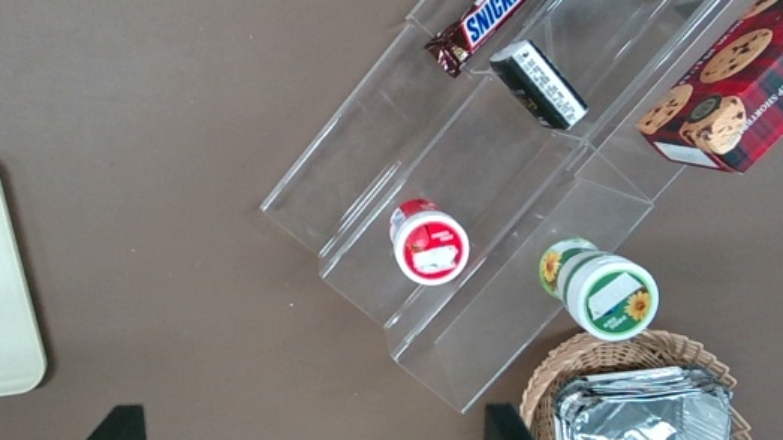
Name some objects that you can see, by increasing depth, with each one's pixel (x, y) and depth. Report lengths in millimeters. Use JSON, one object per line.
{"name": "white green-labeled bottle", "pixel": [610, 295], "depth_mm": 377}
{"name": "white red-labeled bottle", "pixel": [430, 246], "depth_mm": 397}
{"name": "chocolate bar", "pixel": [521, 66], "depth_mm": 418}

